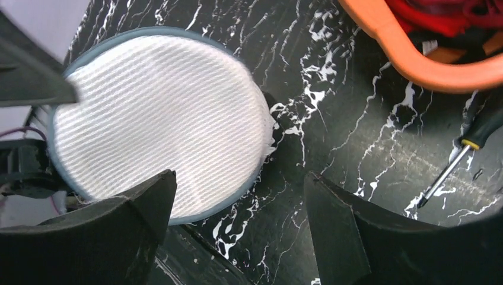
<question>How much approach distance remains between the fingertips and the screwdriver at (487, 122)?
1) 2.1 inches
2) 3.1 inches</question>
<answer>2) 3.1 inches</answer>
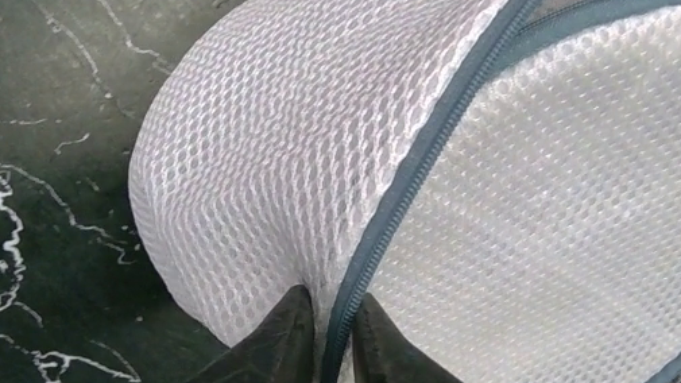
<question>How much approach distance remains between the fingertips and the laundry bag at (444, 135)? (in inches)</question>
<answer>0.4 inches</answer>
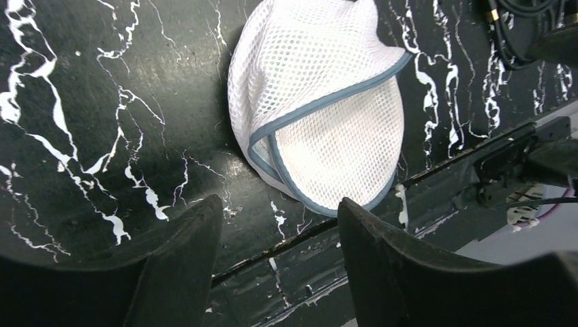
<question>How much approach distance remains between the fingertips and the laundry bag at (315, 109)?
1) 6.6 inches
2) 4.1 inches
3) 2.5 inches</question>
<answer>3) 2.5 inches</answer>
